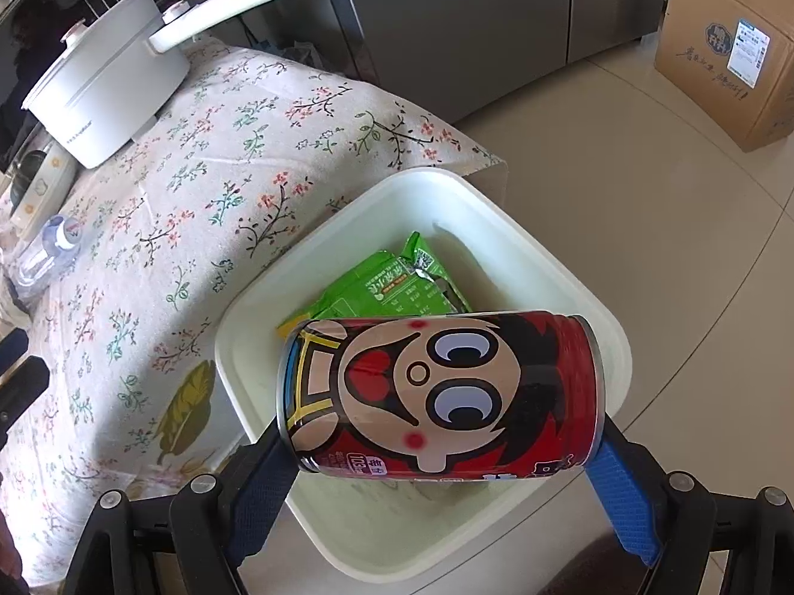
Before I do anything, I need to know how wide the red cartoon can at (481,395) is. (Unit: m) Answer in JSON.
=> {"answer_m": 0.044}
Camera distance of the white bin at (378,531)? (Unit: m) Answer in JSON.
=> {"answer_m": 0.214}
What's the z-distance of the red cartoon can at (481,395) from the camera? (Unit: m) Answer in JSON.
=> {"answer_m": 0.087}
